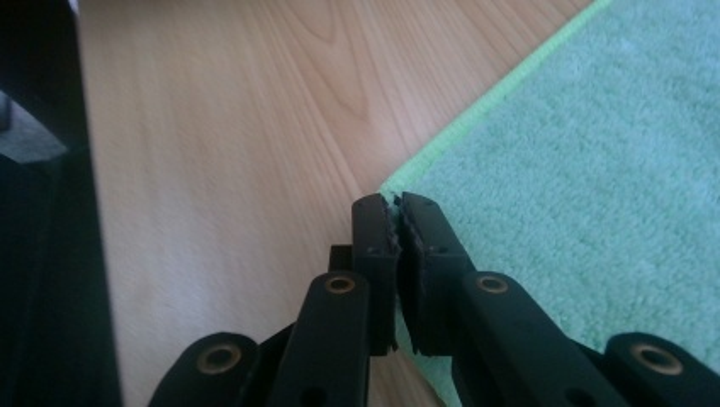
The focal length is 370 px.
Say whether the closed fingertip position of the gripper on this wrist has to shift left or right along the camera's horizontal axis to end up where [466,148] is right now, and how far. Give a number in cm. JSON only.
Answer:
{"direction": "right", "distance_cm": 2.3}

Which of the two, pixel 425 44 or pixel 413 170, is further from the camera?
pixel 425 44

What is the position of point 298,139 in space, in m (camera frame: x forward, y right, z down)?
(0.135, -0.022, -0.023)

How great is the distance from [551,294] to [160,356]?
0.366ft

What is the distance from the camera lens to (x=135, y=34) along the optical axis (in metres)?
0.16

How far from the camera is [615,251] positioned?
9.1 centimetres

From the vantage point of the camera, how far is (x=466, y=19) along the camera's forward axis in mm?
151

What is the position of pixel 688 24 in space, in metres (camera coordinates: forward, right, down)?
(0.128, 0.115, -0.062)

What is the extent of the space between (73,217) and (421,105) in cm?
13.7

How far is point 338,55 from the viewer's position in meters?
0.15

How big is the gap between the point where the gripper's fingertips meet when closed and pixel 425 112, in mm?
49

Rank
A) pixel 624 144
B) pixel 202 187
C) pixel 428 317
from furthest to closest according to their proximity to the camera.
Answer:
pixel 202 187, pixel 624 144, pixel 428 317

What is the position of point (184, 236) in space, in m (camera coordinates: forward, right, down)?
(0.125, -0.059, 0.011)

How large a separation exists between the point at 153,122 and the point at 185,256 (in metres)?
0.06

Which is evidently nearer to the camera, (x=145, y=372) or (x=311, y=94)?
(x=145, y=372)

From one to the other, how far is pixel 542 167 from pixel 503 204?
16 mm

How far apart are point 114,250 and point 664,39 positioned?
0.20 m

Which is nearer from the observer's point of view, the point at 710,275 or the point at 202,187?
the point at 710,275

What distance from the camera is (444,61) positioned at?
0.472 ft

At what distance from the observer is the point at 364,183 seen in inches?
5.01

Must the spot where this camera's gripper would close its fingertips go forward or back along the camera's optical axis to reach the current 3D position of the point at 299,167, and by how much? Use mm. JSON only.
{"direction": "forward", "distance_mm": 19}

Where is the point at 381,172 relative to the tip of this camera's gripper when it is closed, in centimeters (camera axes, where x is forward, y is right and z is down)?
(1.4, -0.1, -1.7)

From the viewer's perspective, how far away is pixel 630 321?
0.280ft

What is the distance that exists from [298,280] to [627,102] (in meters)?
0.12

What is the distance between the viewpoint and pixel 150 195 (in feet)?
0.43

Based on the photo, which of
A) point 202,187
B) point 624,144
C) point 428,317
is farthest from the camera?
point 202,187

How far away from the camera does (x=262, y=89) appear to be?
145 mm
